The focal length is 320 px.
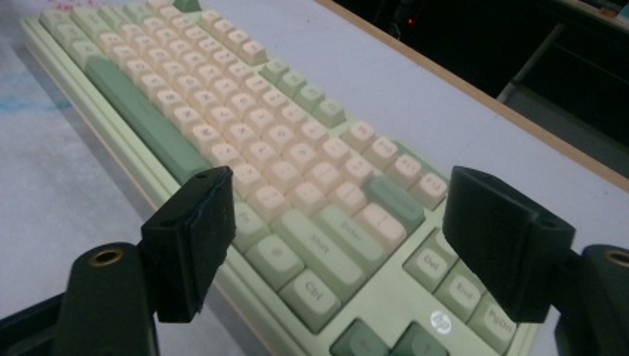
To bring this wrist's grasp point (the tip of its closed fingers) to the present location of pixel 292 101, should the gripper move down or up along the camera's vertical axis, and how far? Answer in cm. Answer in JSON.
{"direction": "up", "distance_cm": 6.2}

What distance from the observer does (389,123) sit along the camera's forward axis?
0.305 metres

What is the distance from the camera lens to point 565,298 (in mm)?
65

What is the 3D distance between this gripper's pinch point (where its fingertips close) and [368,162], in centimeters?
10.0

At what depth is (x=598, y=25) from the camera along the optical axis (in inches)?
47.86

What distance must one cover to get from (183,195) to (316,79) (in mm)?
272

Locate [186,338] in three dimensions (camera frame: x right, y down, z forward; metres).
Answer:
(-0.055, 0.069, 0.137)

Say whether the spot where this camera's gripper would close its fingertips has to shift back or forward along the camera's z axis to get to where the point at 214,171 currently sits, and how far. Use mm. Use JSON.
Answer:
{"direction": "back", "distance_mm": 19}

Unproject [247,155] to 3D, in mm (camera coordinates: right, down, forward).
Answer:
(-38, -13, 185)

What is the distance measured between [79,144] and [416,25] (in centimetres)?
183.0

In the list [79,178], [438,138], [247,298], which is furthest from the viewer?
[438,138]

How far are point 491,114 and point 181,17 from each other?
344mm

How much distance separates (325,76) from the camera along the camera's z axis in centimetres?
33.6

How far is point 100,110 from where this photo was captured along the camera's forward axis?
0.188 meters

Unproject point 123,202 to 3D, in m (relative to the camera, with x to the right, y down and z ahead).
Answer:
(-0.103, 0.013, 0.173)

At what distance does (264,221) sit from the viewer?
159mm

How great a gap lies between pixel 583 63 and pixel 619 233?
1370mm

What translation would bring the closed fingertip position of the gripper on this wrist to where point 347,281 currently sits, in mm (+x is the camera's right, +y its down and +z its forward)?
(6, 39, 30)

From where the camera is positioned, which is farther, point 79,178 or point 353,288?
point 79,178

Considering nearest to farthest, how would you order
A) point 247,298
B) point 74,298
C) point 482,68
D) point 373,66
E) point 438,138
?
point 74,298, point 247,298, point 438,138, point 373,66, point 482,68

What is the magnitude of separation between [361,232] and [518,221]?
9.5 cm

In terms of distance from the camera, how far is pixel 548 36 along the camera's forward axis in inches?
51.46

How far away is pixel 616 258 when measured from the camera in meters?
0.064

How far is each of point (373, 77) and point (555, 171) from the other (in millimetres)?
213

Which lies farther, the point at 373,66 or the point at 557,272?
the point at 373,66

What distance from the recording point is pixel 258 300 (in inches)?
5.38

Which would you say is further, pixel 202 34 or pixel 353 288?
pixel 202 34
